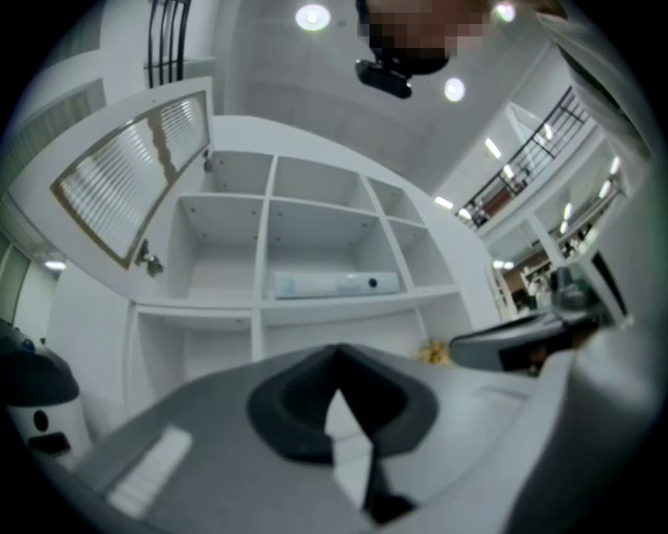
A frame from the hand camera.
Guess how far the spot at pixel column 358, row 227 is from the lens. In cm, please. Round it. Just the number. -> 61
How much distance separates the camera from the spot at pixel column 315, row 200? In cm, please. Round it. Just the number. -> 82
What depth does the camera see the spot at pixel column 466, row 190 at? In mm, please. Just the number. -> 4395
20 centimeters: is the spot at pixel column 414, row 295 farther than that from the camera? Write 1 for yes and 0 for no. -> 1
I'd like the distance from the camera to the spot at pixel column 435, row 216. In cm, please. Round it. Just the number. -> 152
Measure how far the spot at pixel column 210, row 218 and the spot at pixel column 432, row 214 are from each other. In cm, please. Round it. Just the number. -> 187
